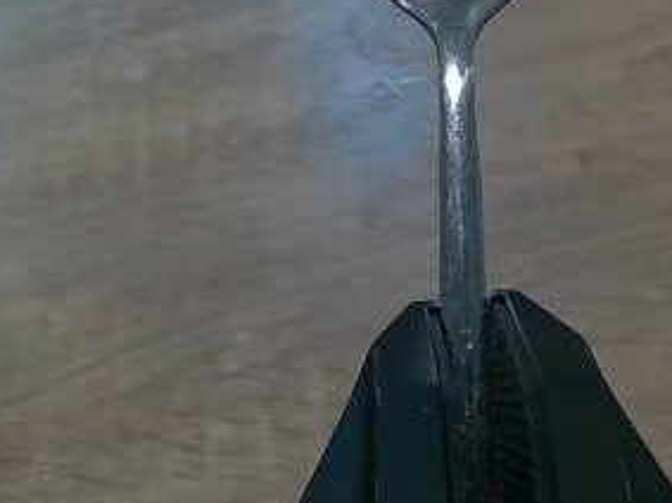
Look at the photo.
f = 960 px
How far away does the surface at (283,461) sit from the point where this was shot? Depth: 214mm.
Find the depth of the surface at (483,352). About 98mm from the camera.
Give me the depth of the surface at (354,172). Roughly 288mm from the viewpoint.
Judging from the image, how far is the surface at (283,461) from the surface at (354,172)? I'd say 103mm.
Which is at a greater distance from the camera, the surface at (492,368) or the surface at (535,266)? The surface at (535,266) sits farther back.
how far is the surface at (535,266) from the surface at (492,368) in real life I'd say 153mm.
